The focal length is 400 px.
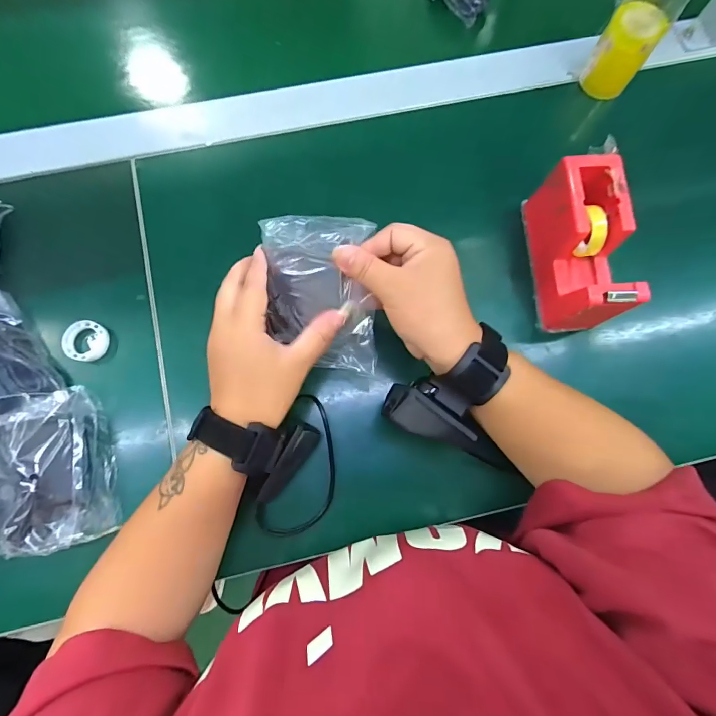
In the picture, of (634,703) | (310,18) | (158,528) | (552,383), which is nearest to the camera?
(634,703)

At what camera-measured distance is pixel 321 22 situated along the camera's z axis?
51.7cm

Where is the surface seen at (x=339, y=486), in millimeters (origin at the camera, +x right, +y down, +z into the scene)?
(-17, 116, 363)

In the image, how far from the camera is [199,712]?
0.205 meters

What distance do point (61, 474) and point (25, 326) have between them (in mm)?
148

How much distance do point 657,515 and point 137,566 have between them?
32.4cm

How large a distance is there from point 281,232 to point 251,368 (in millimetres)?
99

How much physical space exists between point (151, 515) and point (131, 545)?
0.023 meters

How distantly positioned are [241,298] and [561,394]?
9.60 inches

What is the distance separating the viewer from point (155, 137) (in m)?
0.423

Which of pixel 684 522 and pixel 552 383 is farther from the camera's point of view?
pixel 552 383

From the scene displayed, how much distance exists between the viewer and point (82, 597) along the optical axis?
0.268 metres

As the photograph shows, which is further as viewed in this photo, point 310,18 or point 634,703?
point 310,18

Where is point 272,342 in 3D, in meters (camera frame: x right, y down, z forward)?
(-0.059, -0.011, 0.277)

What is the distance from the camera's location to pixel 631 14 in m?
0.380

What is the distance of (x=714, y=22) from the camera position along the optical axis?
1.439 feet

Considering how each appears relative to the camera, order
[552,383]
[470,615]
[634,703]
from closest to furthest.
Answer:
[634,703], [470,615], [552,383]

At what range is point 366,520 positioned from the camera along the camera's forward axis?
0.361 m

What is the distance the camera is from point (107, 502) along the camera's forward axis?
1.103ft

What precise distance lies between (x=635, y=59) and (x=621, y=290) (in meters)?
0.256

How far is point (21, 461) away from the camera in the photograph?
0.978 ft

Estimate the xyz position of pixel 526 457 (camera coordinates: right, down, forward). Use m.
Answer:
(0.133, 0.079, 0.317)

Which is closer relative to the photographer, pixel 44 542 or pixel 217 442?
pixel 217 442
